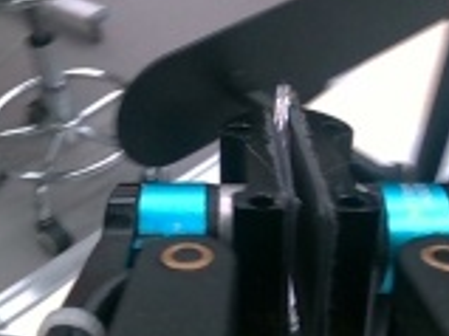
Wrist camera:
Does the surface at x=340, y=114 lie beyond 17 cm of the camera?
Yes
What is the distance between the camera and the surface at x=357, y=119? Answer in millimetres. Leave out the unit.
394
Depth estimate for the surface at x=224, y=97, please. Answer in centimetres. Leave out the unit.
11.1
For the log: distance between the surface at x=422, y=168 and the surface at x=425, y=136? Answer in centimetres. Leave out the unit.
1.5
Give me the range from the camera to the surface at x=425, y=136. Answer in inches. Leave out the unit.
8.8
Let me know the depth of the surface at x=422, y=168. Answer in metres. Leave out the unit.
0.233
